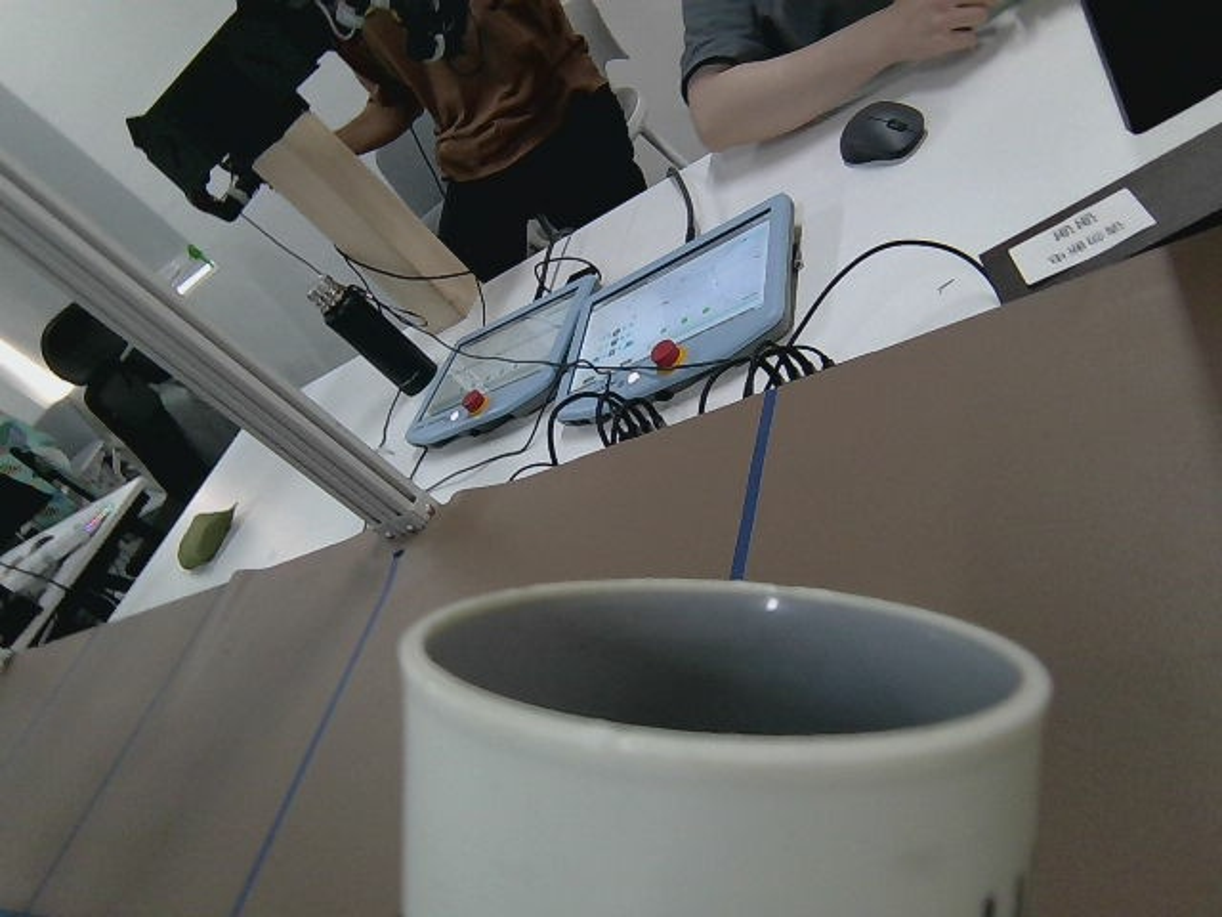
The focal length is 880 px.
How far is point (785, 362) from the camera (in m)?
0.716
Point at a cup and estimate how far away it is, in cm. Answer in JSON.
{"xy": [634, 746], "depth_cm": 8.4}
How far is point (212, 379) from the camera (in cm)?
73.6
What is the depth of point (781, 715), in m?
0.156
